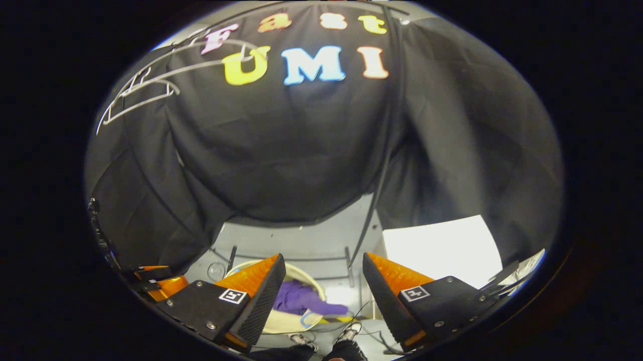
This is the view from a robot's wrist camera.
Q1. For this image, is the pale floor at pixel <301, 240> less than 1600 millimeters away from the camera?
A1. yes

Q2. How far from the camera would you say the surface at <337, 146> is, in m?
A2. Estimated at 1.033 meters.

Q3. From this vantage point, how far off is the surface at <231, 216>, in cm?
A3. Approximately 124.5 centimeters.

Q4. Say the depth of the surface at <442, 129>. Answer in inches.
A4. Maybe 24.5 inches.

